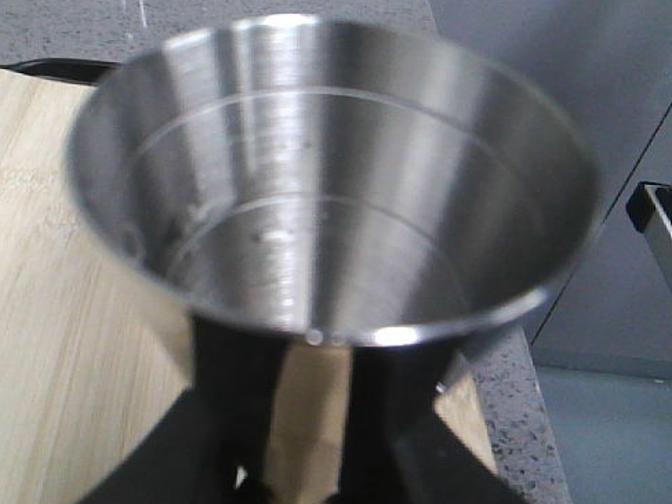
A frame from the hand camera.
Q1. Out of pixel <669, 6> and pixel <387, 402>, which one is the farther away? Reply in plain English.
A1. Pixel <669, 6>, by depth.

Q2. Out of pixel <610, 449> and pixel <69, 177>, which one is the farther away? Reply in plain English.
A2. Pixel <610, 449>, by depth.

Q3. Out of pixel <542, 80> and pixel <140, 140>, which one is the farther away? Reply in plain English.
A3. Pixel <542, 80>, by depth.

Q4. depth of pixel <287, 409>
Reply in plain English.
A4. About 2.5 inches.

